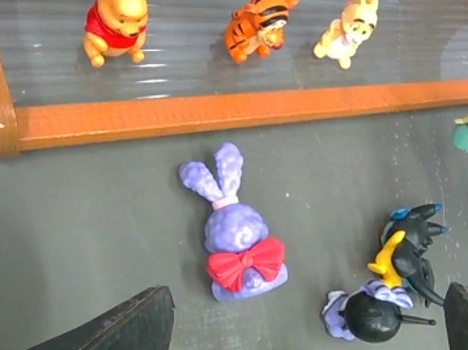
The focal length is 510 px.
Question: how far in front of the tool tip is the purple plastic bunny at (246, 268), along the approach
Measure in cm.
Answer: 8.6 cm

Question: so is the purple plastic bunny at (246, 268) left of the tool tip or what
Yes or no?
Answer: yes

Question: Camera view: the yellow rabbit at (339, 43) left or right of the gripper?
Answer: right

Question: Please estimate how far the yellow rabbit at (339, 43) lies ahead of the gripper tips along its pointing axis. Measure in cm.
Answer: 24.8 cm

